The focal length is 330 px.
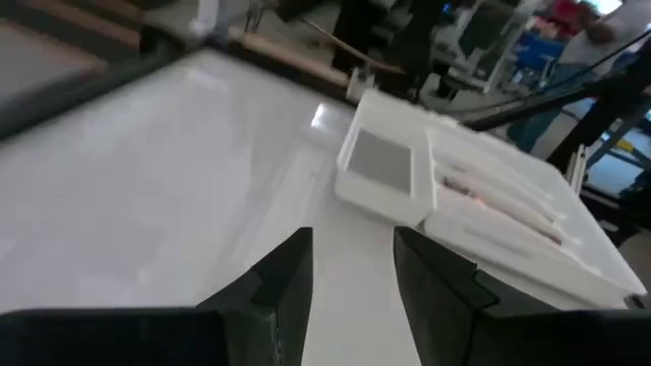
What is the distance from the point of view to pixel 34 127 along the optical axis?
1.061 ft

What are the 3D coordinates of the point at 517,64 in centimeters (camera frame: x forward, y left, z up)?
(360.4, -208.5, 134.5)

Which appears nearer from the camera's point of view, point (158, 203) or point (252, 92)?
point (158, 203)

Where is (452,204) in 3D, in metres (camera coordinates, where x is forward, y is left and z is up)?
(0.417, -0.157, -0.023)

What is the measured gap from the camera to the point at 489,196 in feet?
1.527

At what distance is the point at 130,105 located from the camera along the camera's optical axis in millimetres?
407

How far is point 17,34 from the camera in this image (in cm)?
200.1

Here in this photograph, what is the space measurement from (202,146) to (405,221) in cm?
25.7

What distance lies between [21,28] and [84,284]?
2.763 meters

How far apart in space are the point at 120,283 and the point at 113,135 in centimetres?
18.9

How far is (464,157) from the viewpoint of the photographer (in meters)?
0.550

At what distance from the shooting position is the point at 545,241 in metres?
0.419

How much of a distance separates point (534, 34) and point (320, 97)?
400.3cm

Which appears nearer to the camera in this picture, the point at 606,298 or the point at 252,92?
the point at 606,298

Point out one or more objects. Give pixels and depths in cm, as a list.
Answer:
- tray [381, 164]: 50.0 cm

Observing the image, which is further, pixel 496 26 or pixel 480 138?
pixel 496 26

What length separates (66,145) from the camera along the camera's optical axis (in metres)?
0.321

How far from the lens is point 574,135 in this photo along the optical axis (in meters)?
0.626
